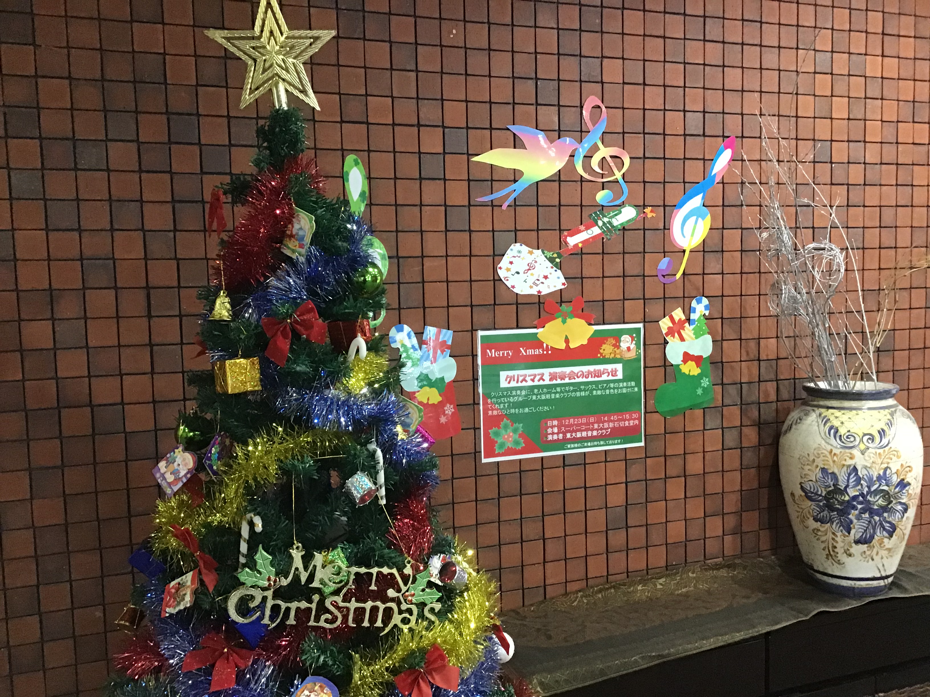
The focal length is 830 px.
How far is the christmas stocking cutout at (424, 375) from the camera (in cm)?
129.4
